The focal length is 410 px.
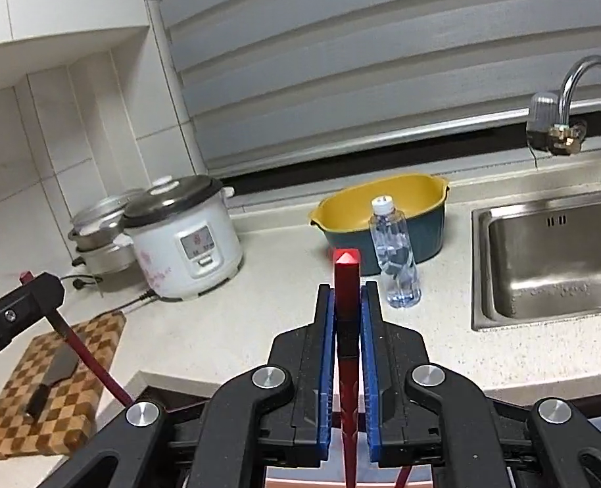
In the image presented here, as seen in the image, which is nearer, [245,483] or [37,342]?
[245,483]

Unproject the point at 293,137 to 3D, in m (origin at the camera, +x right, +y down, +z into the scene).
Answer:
(-0.021, -0.282, 1.057)

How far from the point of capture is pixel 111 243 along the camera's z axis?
955 mm

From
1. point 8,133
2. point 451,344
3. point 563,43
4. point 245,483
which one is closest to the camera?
point 245,483

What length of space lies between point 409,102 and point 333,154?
24.3cm

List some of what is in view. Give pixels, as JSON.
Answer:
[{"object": "bright red chopstick", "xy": [347, 387]}]

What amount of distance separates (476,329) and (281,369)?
52.1 cm

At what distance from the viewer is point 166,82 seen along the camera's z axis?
107.8cm

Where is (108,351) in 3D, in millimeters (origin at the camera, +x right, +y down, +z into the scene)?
(-388, 223, 739)

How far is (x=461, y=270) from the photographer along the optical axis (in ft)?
2.21

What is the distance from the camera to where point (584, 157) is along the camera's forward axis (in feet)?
2.53

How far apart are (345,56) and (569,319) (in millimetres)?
763

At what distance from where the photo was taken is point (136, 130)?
1.19 meters

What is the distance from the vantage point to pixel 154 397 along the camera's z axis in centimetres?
73.1

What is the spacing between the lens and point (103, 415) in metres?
0.60

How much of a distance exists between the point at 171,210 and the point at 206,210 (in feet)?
0.25

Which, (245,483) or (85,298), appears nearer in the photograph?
(245,483)

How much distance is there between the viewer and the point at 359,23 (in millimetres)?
854
